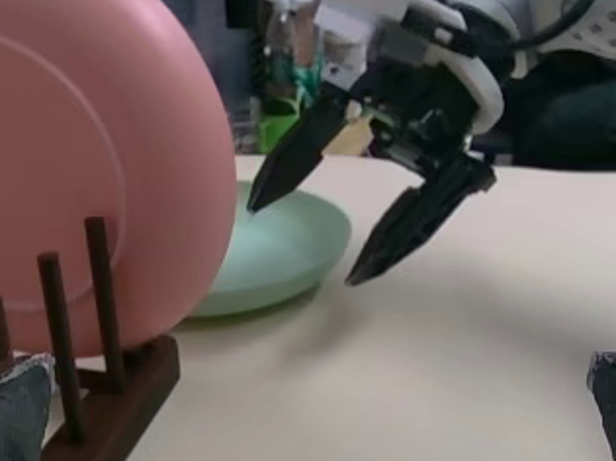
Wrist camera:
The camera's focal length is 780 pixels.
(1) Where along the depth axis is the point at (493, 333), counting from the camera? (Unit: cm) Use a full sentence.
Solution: The distance between the lens and the point at (493, 333) is 41.3 cm.
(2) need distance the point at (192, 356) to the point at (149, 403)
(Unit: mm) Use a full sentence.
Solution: The straight-line distance between the point at (192, 356) and the point at (149, 403) is 58 mm.
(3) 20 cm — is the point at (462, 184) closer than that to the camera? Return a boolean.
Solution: false
